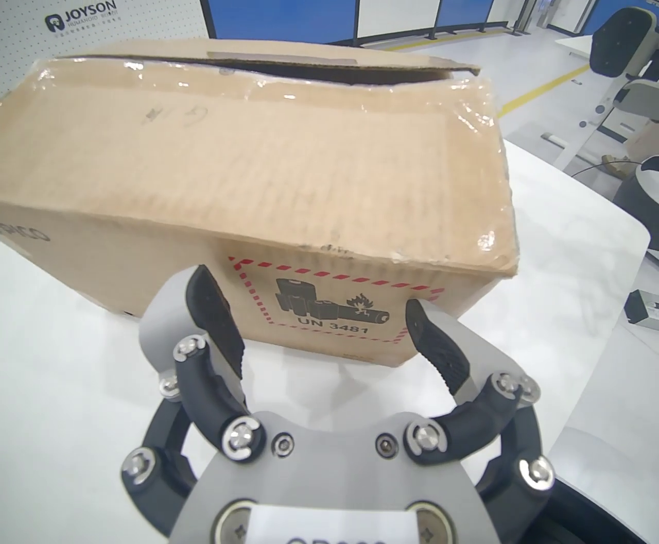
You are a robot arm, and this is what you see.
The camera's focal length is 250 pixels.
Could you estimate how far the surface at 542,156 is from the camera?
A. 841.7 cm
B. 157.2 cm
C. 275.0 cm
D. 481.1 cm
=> B
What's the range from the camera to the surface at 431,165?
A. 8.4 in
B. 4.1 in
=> B
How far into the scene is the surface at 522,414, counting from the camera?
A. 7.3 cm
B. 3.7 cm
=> A
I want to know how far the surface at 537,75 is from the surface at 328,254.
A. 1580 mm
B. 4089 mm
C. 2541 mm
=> B
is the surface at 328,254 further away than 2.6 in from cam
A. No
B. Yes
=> B
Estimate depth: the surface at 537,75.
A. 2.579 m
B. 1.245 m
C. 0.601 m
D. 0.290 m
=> A
